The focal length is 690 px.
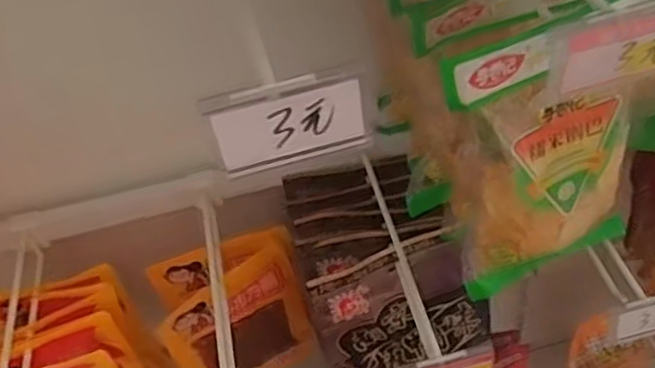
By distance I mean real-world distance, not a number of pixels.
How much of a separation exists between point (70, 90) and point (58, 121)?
0.035m

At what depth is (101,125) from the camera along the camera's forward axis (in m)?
0.736

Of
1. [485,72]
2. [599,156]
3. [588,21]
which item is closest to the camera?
[588,21]

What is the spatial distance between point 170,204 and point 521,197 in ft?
1.422

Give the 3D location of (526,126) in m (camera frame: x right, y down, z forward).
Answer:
(0.126, -0.036, 0.427)

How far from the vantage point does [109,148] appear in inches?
29.33

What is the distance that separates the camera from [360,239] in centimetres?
68.9

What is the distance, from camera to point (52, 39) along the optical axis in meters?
0.683

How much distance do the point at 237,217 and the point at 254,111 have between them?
45.1cm

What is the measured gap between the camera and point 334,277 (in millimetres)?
657

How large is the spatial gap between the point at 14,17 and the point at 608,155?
0.528 meters

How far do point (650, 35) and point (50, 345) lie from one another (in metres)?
0.586

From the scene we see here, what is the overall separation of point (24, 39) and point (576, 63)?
0.527 m

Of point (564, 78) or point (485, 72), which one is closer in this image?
point (564, 78)

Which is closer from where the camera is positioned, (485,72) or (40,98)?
(485,72)

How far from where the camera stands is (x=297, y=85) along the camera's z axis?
0.328m

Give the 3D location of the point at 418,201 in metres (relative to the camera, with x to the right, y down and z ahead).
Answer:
(0.081, 0.016, 0.600)

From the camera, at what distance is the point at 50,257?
776mm

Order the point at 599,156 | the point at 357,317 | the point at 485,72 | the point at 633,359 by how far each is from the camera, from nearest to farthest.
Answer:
the point at 485,72 → the point at 599,156 → the point at 357,317 → the point at 633,359

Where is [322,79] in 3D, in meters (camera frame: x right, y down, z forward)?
(-0.001, -0.048, 0.328)

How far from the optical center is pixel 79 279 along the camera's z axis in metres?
0.724

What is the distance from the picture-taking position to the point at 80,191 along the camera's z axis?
2.482 feet

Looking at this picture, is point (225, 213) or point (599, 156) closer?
point (599, 156)
